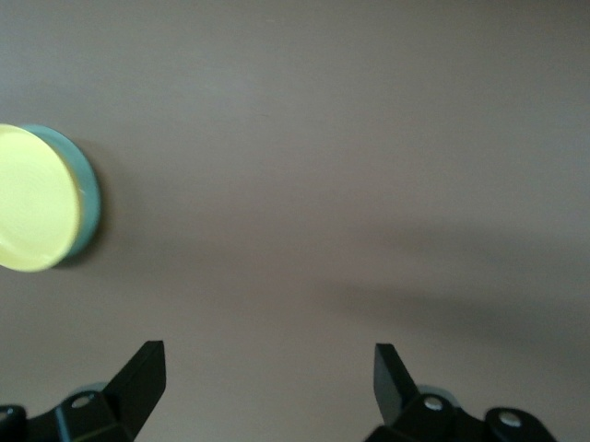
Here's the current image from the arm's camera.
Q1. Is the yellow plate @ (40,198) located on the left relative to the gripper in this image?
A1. Yes

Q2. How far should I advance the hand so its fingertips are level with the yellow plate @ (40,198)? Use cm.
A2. Approx. 30.3 centimetres

